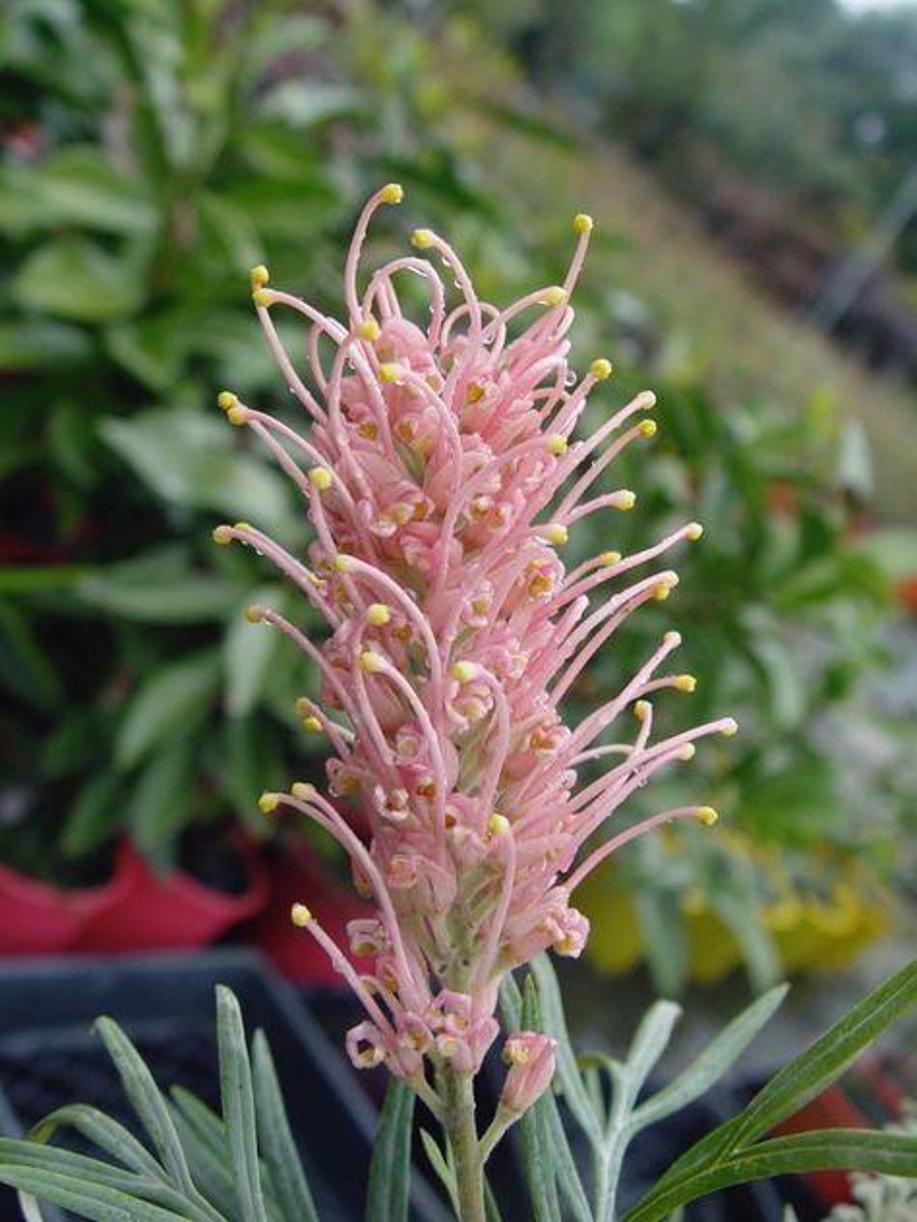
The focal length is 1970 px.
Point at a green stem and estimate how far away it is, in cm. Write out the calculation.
Position in the image: (463, 1143)
Endpoints: (455, 1072), (473, 1221)
Size in pixels = √((473 − 455)² + (1221 − 1072)²) = 150 px
Actual size ≈ 2.3 cm
Depth = focal length × actual size / size in pixels = 1970 × 2.3 / 150 = 30.2 cm
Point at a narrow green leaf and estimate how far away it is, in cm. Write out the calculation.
Position in the image: (565, 1050)
Endpoints: (538, 956), (594, 1149)
Size in pixels = √((594 − 538)² + (1149 − 956)²) = 201 px
Actual size ≈ 3.4 cm
Depth = focal length × actual size / size in pixels = 1970 × 3.4 / 201 = 33.3 cm
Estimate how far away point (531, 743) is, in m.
0.29
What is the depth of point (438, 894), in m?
0.29
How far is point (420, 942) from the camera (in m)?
0.30
